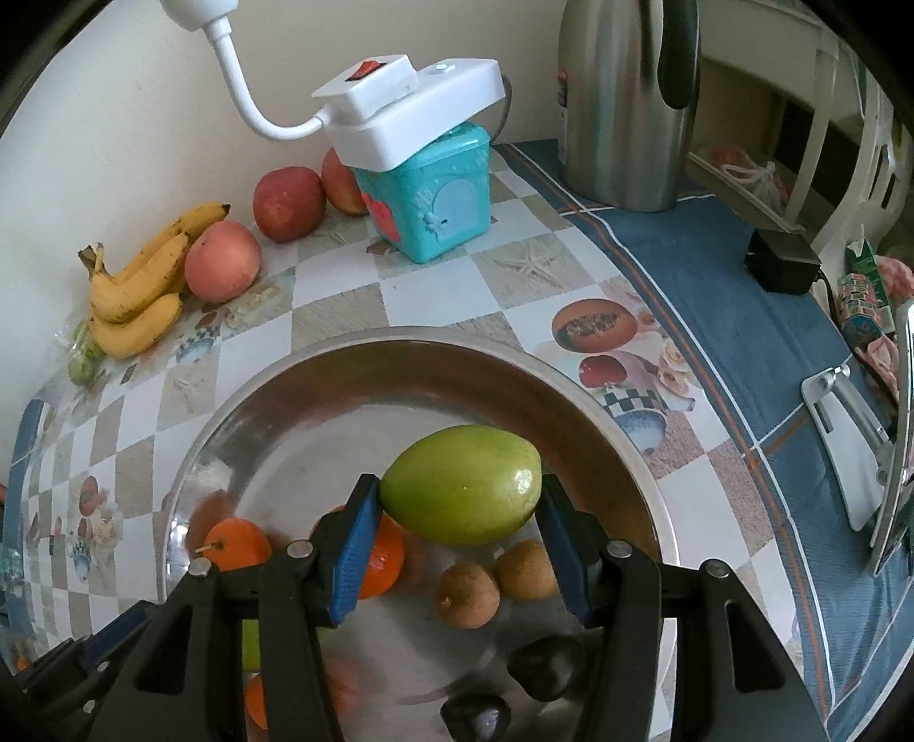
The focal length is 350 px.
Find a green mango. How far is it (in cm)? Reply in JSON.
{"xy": [464, 485], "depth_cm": 9.4}
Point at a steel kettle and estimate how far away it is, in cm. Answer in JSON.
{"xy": [617, 142], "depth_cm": 21.3}
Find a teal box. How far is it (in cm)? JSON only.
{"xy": [429, 204], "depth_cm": 19.0}
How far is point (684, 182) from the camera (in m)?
0.269
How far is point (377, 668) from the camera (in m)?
0.114
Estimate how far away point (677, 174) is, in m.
0.220
